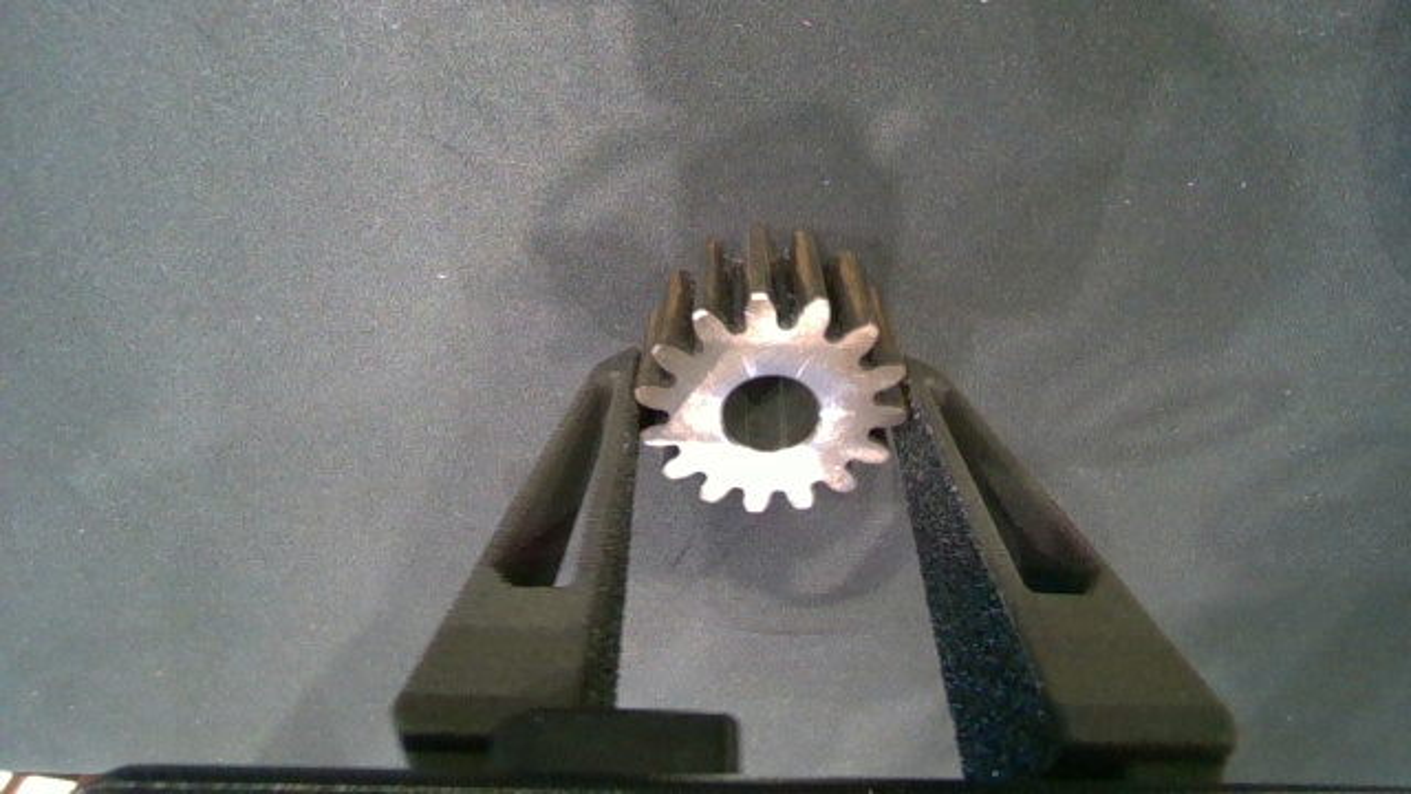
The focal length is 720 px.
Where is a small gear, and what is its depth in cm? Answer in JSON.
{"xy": [772, 376], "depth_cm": 11.4}
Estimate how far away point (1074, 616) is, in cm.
7.4
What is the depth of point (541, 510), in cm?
8.7
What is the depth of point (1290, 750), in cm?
21.1
